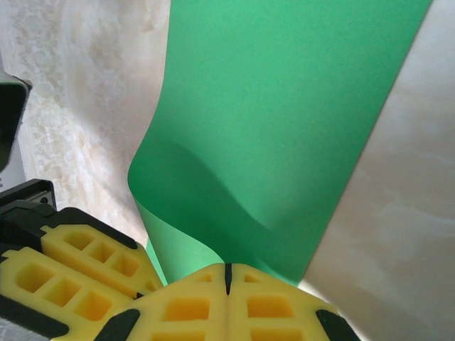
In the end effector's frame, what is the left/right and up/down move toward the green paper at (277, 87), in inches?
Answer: 0.6 in to the right / 2.3 in up
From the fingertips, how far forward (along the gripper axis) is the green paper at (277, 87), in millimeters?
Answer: approximately 22 mm
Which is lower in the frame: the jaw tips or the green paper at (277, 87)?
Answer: the jaw tips
